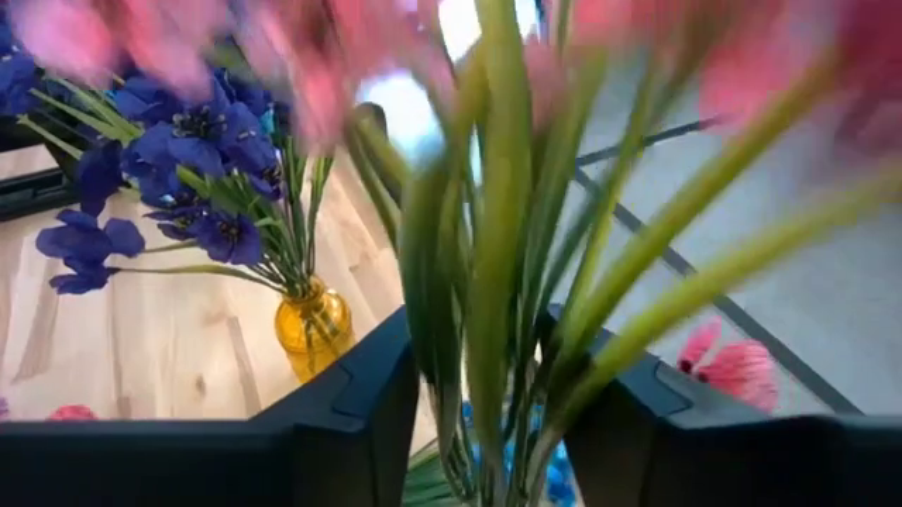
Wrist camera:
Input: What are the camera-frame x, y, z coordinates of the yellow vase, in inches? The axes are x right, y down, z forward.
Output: (-4.3, 2.7, 14.8)
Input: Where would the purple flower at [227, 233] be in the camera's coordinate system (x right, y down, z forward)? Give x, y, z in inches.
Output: (-3.8, -0.3, 7.8)
